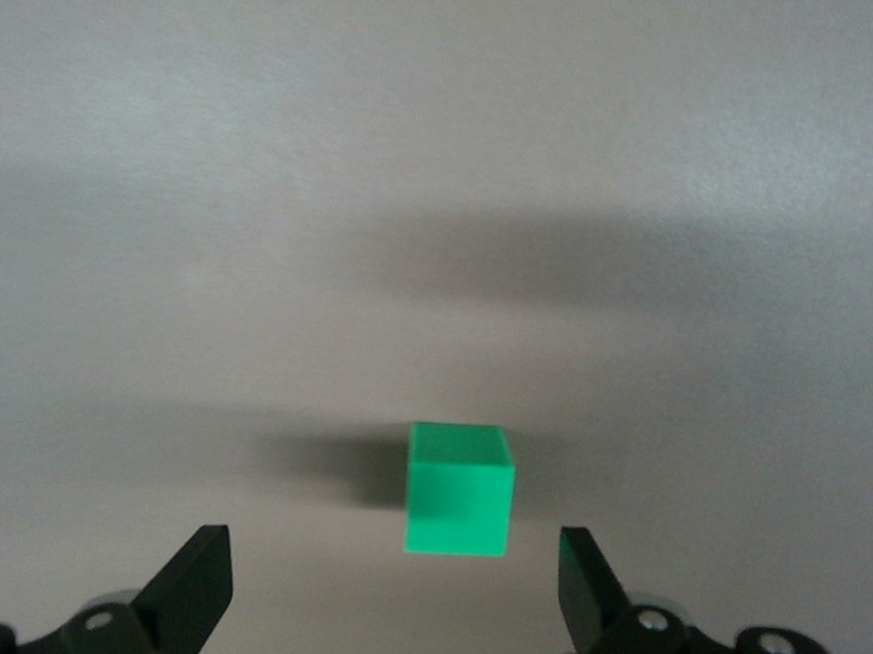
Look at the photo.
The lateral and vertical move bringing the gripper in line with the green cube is 1.9 cm to the right and 1.9 cm up.
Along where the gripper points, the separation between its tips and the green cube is 1.0 cm.
